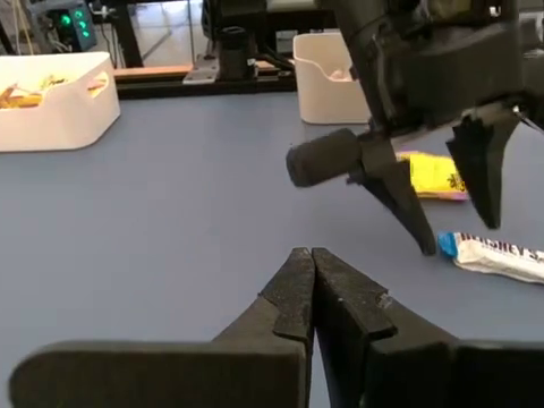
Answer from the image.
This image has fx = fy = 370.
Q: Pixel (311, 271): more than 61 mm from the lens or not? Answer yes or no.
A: Yes.
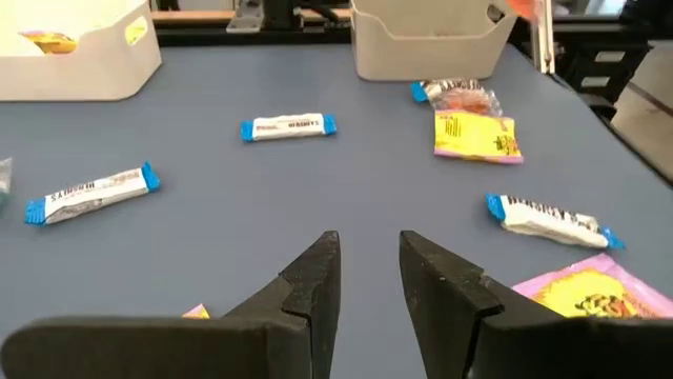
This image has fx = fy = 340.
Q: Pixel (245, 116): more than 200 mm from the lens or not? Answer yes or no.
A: Yes.
